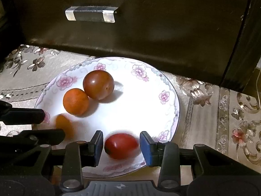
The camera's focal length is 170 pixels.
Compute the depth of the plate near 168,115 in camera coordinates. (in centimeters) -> Close to 18.4cm.
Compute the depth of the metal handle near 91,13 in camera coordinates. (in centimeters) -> Close to 22.9cm.
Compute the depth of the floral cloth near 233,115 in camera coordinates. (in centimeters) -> Close to 20.2cm.
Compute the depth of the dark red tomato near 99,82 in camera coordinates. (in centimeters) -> Close to 20.9cm.
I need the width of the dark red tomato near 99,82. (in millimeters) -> About 41mm.
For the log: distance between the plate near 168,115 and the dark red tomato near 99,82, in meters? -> Straight line: 0.095m.
